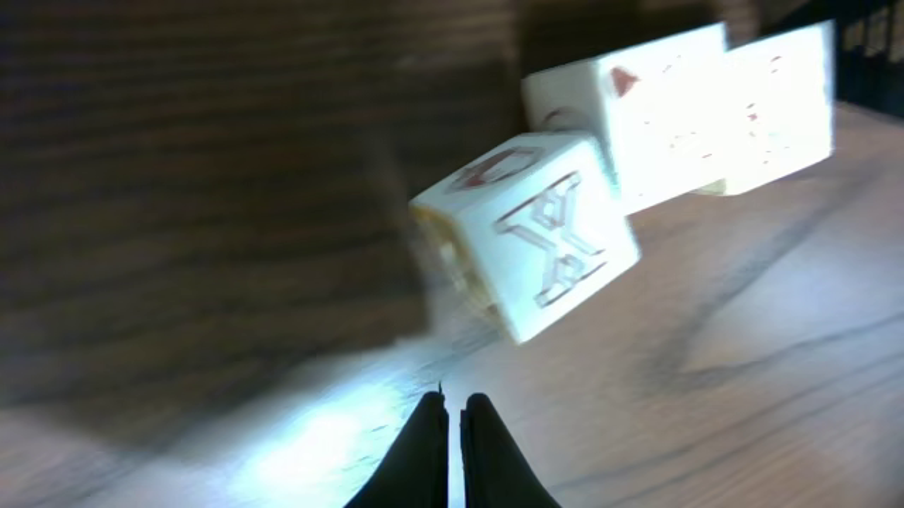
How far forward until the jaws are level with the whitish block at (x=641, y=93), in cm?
2.1 cm
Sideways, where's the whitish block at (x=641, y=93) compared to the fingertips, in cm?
3.6 cm to the right
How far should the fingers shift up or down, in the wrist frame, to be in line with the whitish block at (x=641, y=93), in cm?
6.2 cm up
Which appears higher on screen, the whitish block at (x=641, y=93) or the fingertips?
the whitish block at (x=641, y=93)
